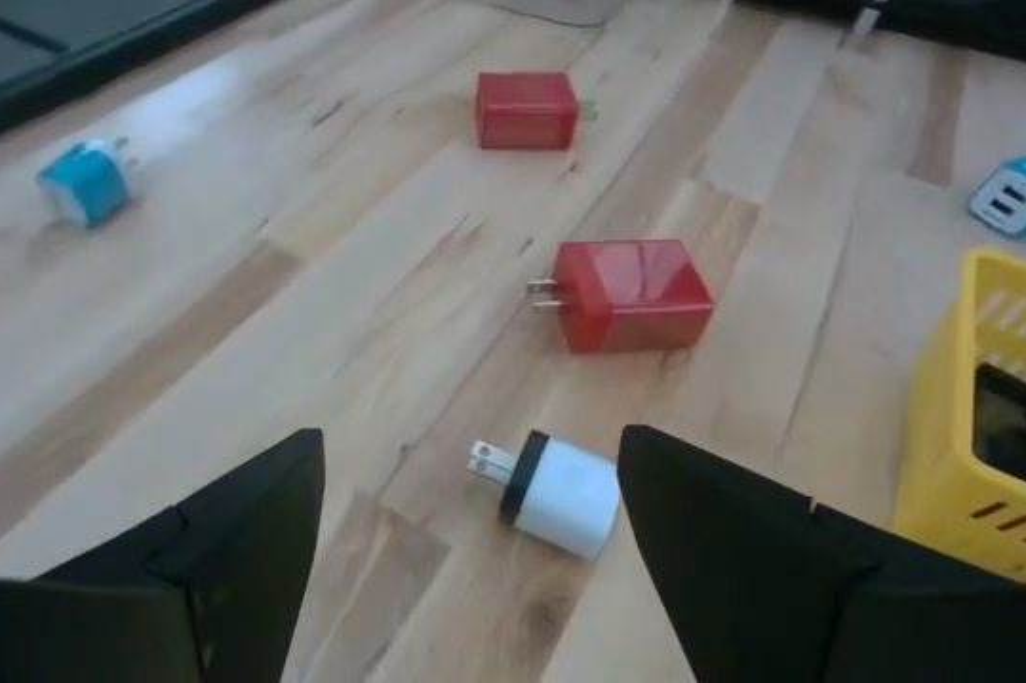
Operator: Is the red block's width bigger than 1 inch?
Robot: Yes.
Operator: Which one is closer up, the red plug at pixel <631, 293> or the white plug at pixel <562, 495>?
Robot: That would be the white plug.
Operator: Looking at the red plug at pixel <631, 293>, how wide is it?
Robot: roughly 2.5 inches
Operator: Exceeds 0.9 inches in width: the small blue plug at pixel <88, 183>?
Robot: Yes.
Operator: Farther one, the small blue plug at pixel <88, 183> or the red block?
Robot: The more distant is the red block.
